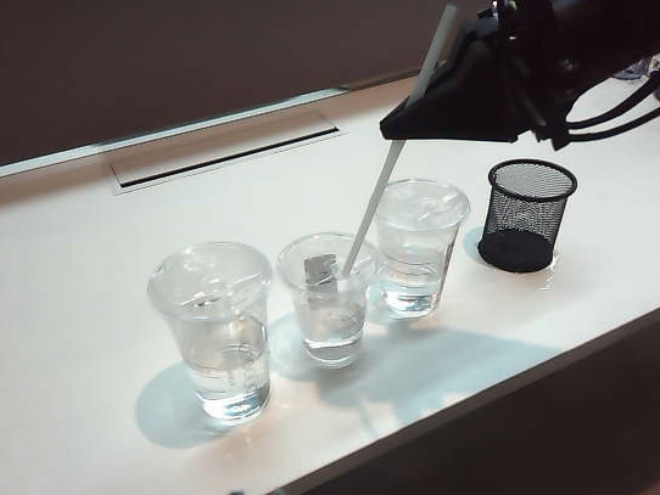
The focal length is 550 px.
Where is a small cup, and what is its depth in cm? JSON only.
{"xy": [329, 301], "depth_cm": 46.8}
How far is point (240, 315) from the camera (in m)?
0.41
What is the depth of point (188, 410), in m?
0.51
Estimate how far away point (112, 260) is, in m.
0.69
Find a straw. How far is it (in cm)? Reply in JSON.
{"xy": [437, 51], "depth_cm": 34.5}
